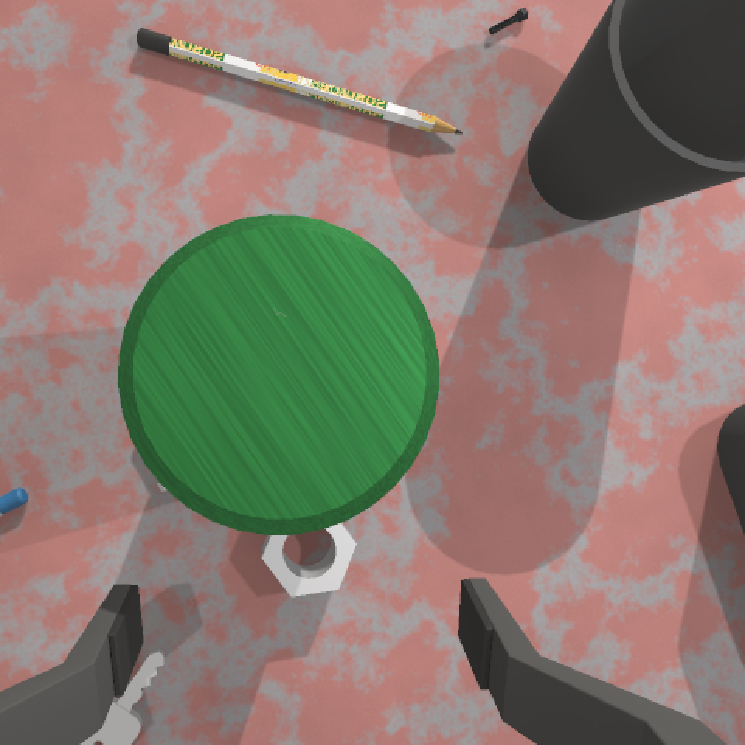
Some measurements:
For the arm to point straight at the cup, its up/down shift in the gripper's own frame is 15 cm up.
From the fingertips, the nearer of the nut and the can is the can.
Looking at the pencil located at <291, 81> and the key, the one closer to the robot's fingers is the key.
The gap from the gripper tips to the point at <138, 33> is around 23 cm.
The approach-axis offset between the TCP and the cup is 12 cm.
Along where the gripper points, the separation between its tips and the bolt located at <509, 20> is 16 cm.
